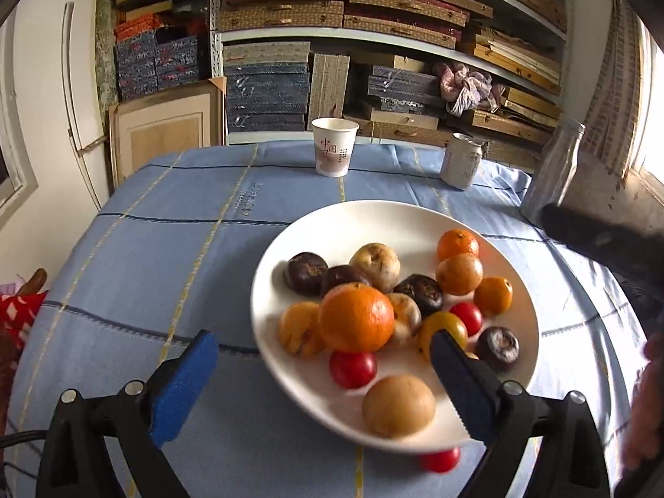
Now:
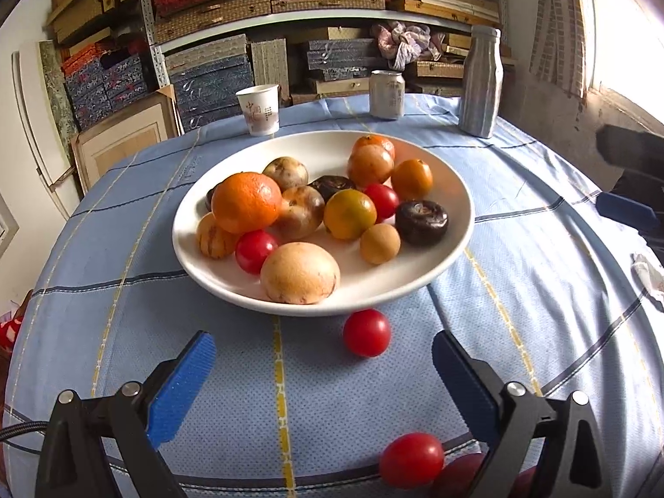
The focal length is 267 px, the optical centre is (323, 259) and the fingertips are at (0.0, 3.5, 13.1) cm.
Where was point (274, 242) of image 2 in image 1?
[373, 359]
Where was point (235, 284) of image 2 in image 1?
[322, 394]
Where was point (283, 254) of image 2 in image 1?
[396, 394]
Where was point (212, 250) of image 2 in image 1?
[302, 353]
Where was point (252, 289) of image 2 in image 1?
[344, 407]
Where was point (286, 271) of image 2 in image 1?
[399, 415]
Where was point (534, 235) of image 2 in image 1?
[570, 355]
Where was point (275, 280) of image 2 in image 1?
[385, 421]
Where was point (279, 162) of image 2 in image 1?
[375, 251]
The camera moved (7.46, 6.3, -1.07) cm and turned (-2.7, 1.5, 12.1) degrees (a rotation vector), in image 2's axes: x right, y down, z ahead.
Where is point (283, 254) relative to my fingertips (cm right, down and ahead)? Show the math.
Match in image 1: (396, 394)
Lens distortion: too large to triangulate
Depth by eye ≈ 14.6 cm
Right of the camera = (x - centre x) * depth / focal length = (283 - 323) * 14.6 / 267 = -2.2 cm
Down from the camera = (y - centre y) * depth / focal length = (254 - 259) * 14.6 / 267 = -0.3 cm
Offset = (right, down, depth) - fingertips = (-2.2, -0.3, 14.6) - (0.0, 3.5, 13.1) = (-2.2, -3.8, 1.5) cm
Is that point where the fingertips would close? no
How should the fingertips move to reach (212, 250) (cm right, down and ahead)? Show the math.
Match in image 1: (302, 353)
Lens distortion: small
With the camera's turn undone = (302, 353) rotated by (2.7, -1.5, -12.1) degrees = (314, 342)
Disparity in x = 314 - 212 = 102 px
Pixels from centre = 314 - 323 = -9 px
Depth = (focal length * move right - pixels from centre * move ahead) / disparity = (267 * 7.46 - (-9) * (-1.07)) / 102 = (1991.82 - 9.63) / 102 = 1982.19 / 102 = 19.4 cm
Right of the camera ≈ -8.5 cm
Down from the camera ≈ -0.7 cm
Offset = (right, down, depth) - fingertips = (-8.5, -0.7, 19.4) - (0.0, 3.5, 13.1) = (-8.5, -4.2, 6.3) cm
Is that point where the fingertips would close? no
